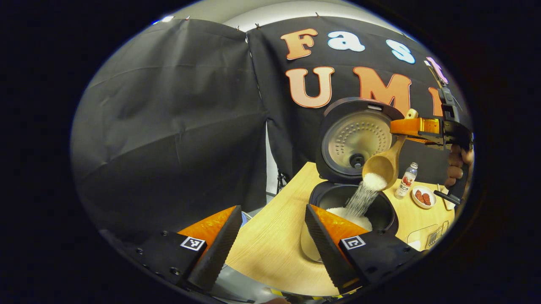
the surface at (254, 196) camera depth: 121.4 centimeters
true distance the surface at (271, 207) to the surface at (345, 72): 88.6 centimeters
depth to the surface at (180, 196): 52.3 centimeters
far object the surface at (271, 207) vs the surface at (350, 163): the surface at (271, 207)
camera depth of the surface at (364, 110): 21.4 centimeters
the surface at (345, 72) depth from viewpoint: 56.1 centimeters
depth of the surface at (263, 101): 101.6 centimeters
